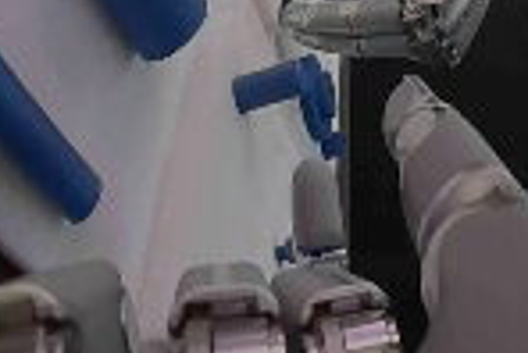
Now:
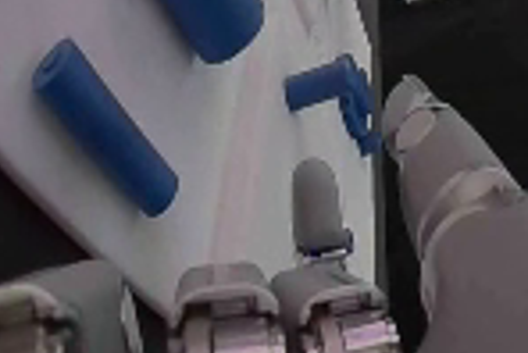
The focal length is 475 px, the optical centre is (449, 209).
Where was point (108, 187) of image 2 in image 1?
[28, 191]
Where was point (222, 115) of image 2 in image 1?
[164, 116]
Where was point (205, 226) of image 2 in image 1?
[141, 231]
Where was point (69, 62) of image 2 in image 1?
out of view
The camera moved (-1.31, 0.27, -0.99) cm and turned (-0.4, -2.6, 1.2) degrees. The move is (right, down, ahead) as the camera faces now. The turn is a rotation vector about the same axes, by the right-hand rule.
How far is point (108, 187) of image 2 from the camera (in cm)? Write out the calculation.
In image 1: (28, 191)
Lens distortion: too large to triangulate
Depth by eye ~ 11.8 cm
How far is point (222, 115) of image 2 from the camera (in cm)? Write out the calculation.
In image 1: (164, 116)
Lens distortion: too large to triangulate
Depth by eye ~ 19.4 cm
